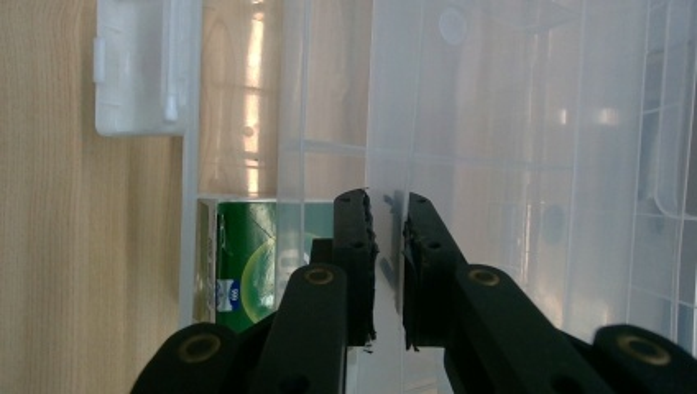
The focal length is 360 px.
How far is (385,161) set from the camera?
124mm

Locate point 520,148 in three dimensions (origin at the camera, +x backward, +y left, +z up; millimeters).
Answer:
(-233, -114, 33)

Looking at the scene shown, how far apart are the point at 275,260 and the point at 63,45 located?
6.58 inches

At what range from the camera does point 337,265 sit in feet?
0.267

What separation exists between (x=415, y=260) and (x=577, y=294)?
0.252 metres

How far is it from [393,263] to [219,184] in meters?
0.161

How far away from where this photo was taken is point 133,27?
15.7cm

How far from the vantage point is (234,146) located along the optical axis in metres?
0.239

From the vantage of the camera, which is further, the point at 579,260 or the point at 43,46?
the point at 579,260

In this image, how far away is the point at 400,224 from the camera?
0.381 ft

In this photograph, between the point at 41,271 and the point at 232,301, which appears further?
the point at 41,271

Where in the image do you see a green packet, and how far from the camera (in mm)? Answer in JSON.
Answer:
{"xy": [247, 263], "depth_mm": 166}

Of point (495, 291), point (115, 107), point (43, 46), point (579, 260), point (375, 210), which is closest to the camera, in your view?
point (495, 291)

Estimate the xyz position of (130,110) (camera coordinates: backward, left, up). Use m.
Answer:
(-0.157, 0.096, 0.039)

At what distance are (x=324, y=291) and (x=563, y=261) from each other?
25.2 centimetres

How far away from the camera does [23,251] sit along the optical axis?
18.8 cm

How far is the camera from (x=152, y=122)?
0.473ft

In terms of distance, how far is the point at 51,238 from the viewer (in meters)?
0.193
